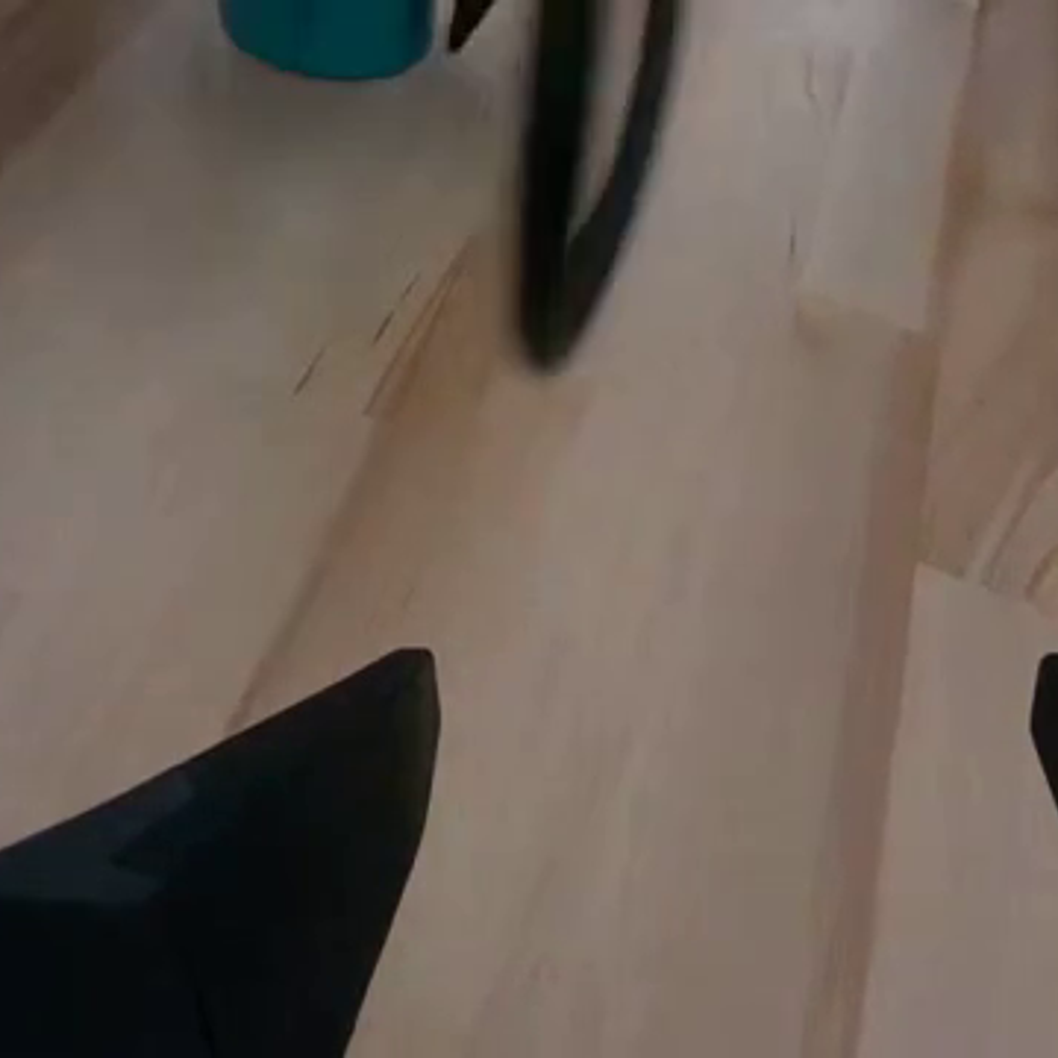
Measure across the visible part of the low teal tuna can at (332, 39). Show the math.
Real size ≈ 5.7 cm
Edges: (233, 39), (430, 39)
Size in the image = 430 - 233 = 197 px
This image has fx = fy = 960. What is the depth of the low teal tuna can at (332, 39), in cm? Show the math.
Depth = focal length · real size / size in the image = 960 · 5.7 / 197 = 27.8 cm
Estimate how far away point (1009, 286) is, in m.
0.320
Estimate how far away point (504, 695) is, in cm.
21.0
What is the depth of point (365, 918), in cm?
8.6
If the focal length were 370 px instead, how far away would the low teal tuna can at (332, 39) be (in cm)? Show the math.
Depth = focal length · real size / size in the image = 370 · 5.7 / 197 = 10.7 cm
